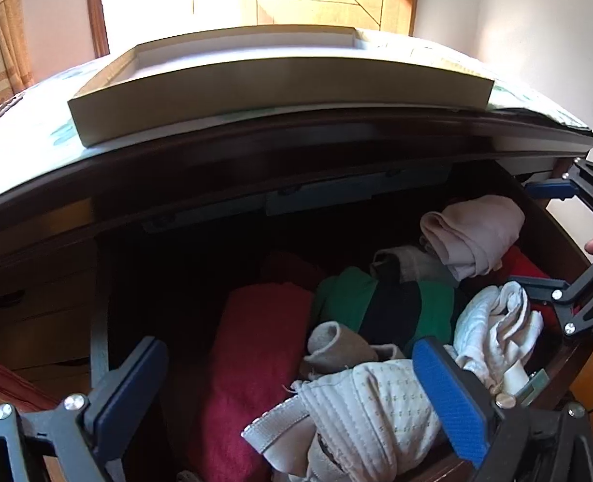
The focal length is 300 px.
Q: How far is the surface at (243, 480) from where the picture was taken?
A) 8.3cm
B) 11.7cm
A: A) 8.3cm
Q: How far do you reckon the dark red roll at (250, 383) is from the shallow cream box lid at (279, 83)?
A) 24.7cm
B) 13.1cm
A: B) 13.1cm
Q: What's the distance to the dark red roll at (250, 383) from the camera position?
A) 2.6cm
B) 1.3cm
C) 10.9cm
D) 5.4cm
A: C) 10.9cm
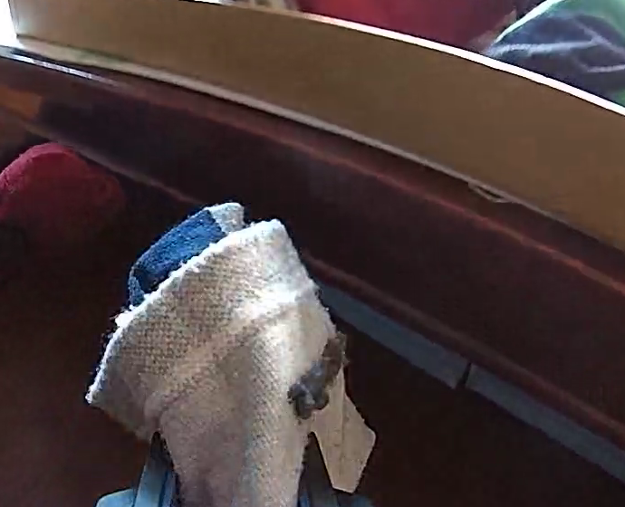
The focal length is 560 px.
Q: How far is the surface at (236, 423) from where the picture was taken?
A) 93.2cm
B) 20.0cm
C) 9.3cm
D) 43.2cm
A: C) 9.3cm
Q: How far do you reckon the surface at (163, 505) is from the surface at (312, 307)?
A) 2.8cm
B) 1.7cm
C) 4.6cm
A: C) 4.6cm
Q: What's the distance to the surface at (312, 307) from the camera position?
A) 15.0cm
B) 21.4cm
C) 7.4cm
D) 10.6cm
A: D) 10.6cm
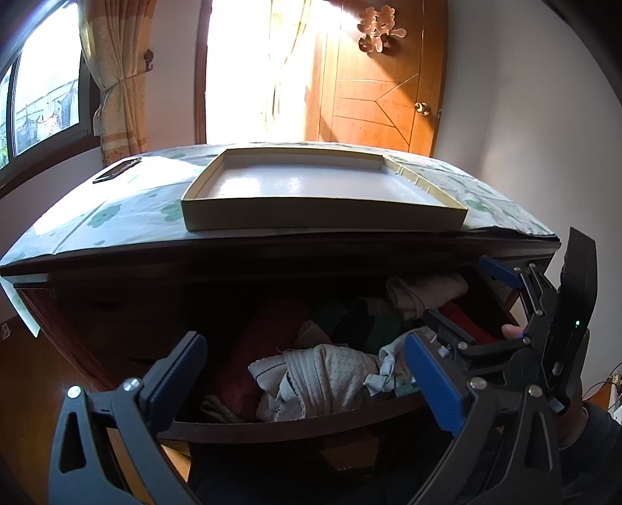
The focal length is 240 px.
Q: How far is the surface at (184, 111) from where the picture was taken?
A) 38.4cm
B) 79.0cm
A: B) 79.0cm
Q: How far do you reckon the surface at (329, 111) is from the surface at (461, 188)?
A) 103.3cm
B) 56.6cm
C) 31.0cm
A: A) 103.3cm
Q: What's the distance to the surface at (461, 188) from the camera position?
A) 3.6cm
B) 36.0cm
C) 16.8cm
D) 7.8cm
A: B) 36.0cm
